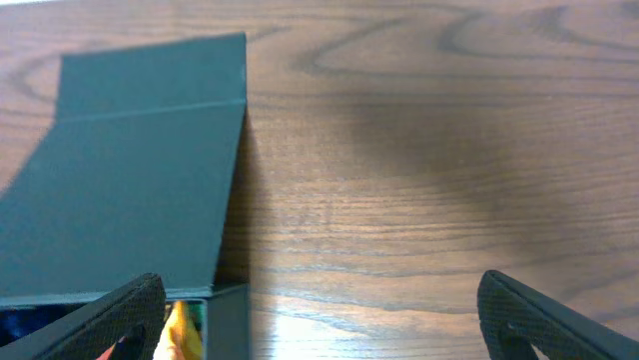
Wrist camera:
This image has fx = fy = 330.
How far must the fingertips go to be at the lid located at (x=114, y=200)? A rough figure will do.
about 216 millimetres

